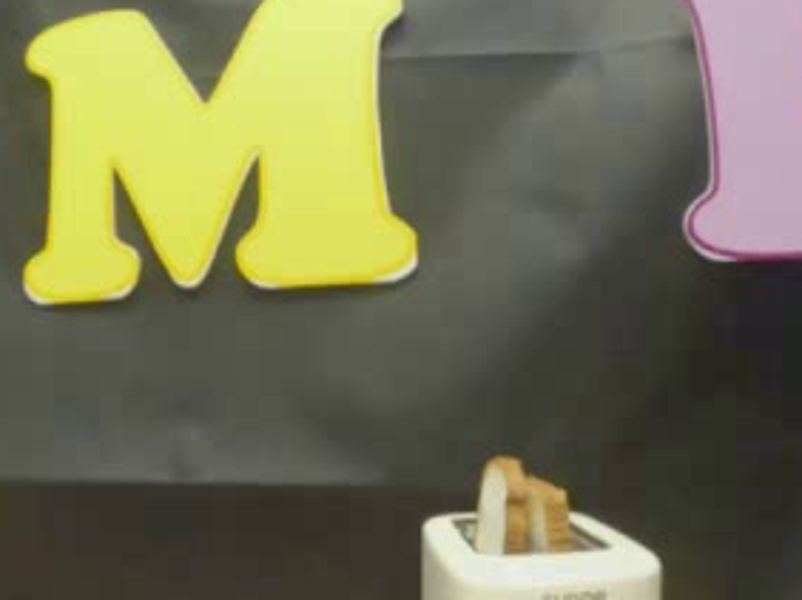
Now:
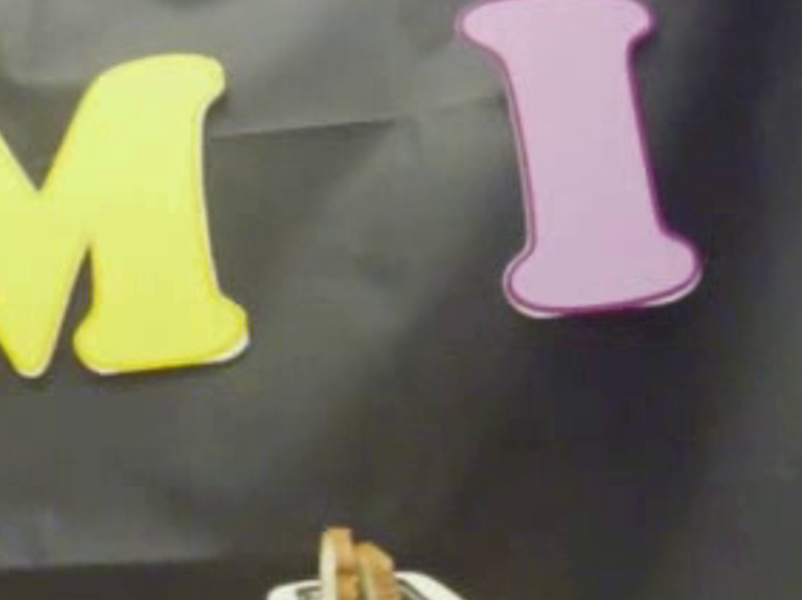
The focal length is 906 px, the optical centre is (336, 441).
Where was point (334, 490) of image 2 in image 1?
[498, 421]
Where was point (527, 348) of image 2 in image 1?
[704, 291]
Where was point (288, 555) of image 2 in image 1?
[448, 485]
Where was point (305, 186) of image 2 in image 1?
[484, 112]
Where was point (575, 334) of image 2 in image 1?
[752, 280]
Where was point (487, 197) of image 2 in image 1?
[672, 136]
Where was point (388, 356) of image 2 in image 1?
[563, 291]
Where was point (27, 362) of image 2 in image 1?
[183, 272]
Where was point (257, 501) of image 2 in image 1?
[418, 427]
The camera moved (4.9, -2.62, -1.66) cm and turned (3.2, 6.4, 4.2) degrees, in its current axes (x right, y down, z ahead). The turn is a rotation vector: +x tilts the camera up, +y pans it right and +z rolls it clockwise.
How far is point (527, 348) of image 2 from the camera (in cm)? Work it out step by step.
In image 1: (704, 291)
Lens distortion: too large to triangulate
Depth by eye ≈ 69.3 cm
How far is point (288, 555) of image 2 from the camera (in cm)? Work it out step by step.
In image 1: (448, 485)
Lens distortion: too large to triangulate
Depth by eye ≈ 73.5 cm
